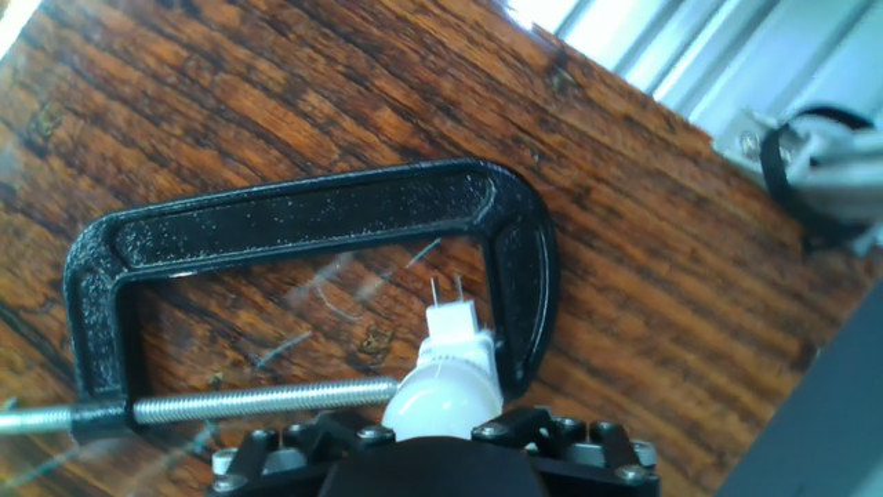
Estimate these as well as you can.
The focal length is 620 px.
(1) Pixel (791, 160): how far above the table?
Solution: 1.4 inches.
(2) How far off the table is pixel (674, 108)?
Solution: 0.0 inches.
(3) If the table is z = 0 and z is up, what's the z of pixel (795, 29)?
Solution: 0.0 inches.
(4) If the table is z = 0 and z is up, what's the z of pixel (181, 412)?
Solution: 0.9 inches.
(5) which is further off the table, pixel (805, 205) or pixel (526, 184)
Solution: Pixel (805, 205).
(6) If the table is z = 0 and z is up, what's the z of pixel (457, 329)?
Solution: 0.7 inches.
